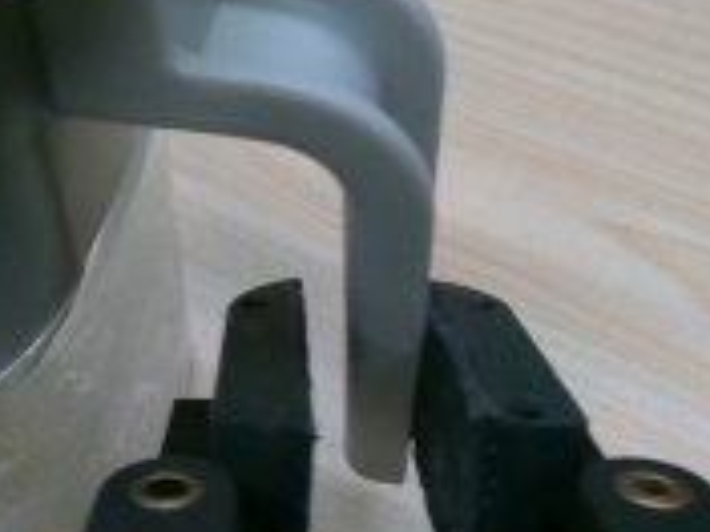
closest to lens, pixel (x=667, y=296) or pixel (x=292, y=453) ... Pixel (x=292, y=453).
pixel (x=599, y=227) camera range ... 0.19 m.
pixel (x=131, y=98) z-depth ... 0.07 m.
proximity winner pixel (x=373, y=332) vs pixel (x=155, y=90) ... Pixel (x=155, y=90).
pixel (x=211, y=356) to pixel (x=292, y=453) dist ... 0.09 m.
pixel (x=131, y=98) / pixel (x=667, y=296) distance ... 0.14 m.
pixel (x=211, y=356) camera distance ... 0.16 m.
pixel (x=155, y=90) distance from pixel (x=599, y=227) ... 0.14 m.
